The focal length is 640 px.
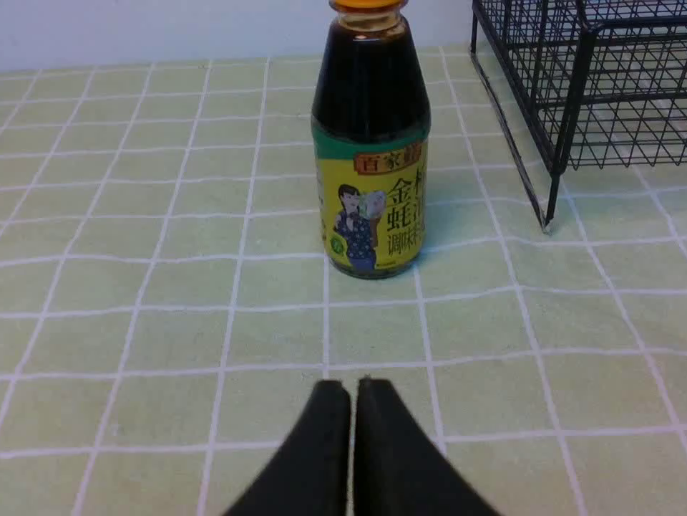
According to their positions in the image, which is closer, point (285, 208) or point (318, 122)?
point (318, 122)

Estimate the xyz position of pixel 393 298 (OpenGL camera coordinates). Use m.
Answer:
(0.026, -0.021, -0.331)

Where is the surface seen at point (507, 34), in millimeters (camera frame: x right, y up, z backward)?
(113, 155, -453)

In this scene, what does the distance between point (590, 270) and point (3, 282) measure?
1.031 ft

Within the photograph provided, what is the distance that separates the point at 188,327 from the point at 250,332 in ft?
0.105

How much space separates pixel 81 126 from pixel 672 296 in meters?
0.405

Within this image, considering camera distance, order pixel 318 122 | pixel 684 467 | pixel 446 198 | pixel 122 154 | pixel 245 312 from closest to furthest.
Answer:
pixel 684 467 → pixel 318 122 → pixel 245 312 → pixel 446 198 → pixel 122 154

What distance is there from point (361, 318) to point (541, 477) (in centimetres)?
11.1

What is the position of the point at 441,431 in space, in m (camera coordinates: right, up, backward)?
(0.041, -0.073, -0.272)

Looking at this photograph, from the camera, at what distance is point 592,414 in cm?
27.4

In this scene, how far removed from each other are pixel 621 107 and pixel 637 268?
7.10 inches

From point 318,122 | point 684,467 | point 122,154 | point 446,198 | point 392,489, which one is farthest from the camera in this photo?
point 122,154

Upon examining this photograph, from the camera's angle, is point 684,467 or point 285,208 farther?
point 285,208

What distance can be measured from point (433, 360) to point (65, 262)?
21.2 centimetres

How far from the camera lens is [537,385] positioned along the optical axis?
11.27 inches

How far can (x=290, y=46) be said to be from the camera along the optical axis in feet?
1.810

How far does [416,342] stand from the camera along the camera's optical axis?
30.8cm

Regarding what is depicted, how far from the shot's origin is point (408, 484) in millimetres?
80

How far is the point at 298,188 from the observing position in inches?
16.11

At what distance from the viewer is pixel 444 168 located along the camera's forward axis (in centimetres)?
41.8

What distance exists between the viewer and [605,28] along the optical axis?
28.8cm

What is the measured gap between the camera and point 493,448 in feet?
0.868

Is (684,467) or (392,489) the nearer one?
(392,489)
